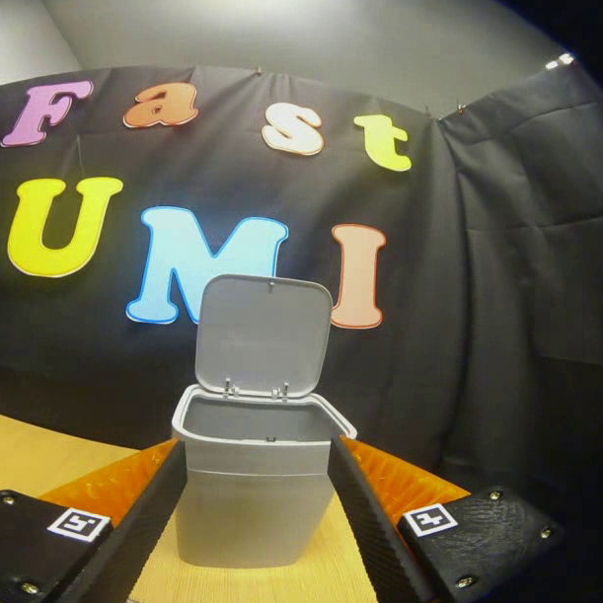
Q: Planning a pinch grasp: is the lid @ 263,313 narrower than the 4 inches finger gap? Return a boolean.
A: False
